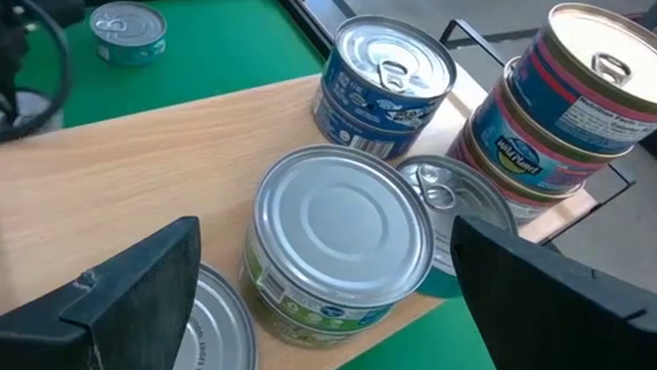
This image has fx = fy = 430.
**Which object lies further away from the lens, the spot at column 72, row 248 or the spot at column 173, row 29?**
The spot at column 173, row 29

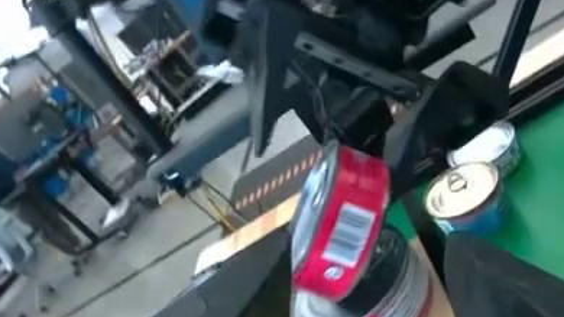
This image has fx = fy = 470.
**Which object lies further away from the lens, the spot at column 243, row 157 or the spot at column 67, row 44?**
The spot at column 243, row 157

